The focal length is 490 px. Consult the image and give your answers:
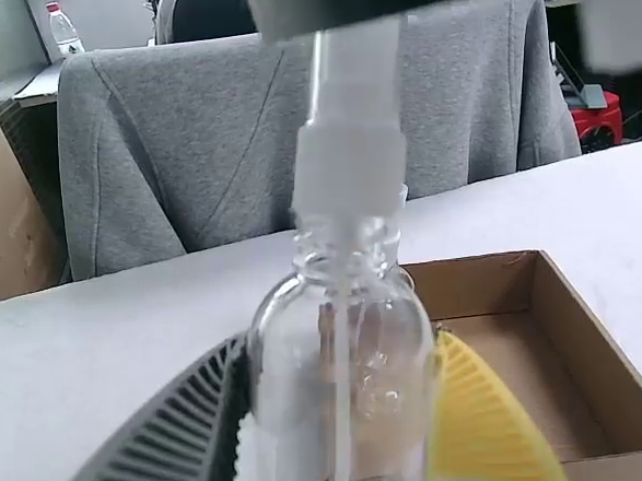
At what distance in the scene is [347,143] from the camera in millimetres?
91

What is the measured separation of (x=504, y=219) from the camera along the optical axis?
53.2cm

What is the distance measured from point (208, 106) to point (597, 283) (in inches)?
15.31

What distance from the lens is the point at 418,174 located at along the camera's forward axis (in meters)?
0.587

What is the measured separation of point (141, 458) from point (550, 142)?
64.7cm

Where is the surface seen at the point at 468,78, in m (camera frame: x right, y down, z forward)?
(0.164, -0.180, 0.554)

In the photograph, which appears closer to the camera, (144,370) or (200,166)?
(144,370)

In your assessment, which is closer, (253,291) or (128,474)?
(128,474)

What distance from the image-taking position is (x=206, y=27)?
76.9 centimetres

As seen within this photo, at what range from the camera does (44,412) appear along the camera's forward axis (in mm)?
379

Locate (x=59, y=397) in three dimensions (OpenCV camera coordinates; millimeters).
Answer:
(-208, 125, 390)

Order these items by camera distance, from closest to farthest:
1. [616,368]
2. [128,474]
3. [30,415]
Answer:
[128,474] < [616,368] < [30,415]

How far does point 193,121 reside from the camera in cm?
49.0

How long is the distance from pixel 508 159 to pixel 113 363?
0.493 m

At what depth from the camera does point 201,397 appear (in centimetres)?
9.8

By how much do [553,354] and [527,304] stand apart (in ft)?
0.157

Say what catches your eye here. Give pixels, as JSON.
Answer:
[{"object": "clear bottle", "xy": [334, 386]}]

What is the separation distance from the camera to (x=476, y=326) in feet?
1.284
